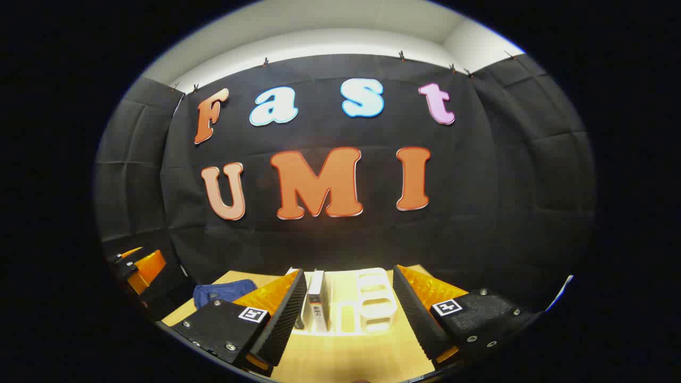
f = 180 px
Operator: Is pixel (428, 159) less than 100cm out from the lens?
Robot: yep
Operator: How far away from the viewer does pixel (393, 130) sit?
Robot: approx. 67.5cm
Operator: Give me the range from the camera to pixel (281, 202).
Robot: approx. 72.1cm
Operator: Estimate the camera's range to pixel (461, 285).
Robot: approx. 76.2cm
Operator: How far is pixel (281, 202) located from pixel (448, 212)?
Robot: approx. 84.8cm
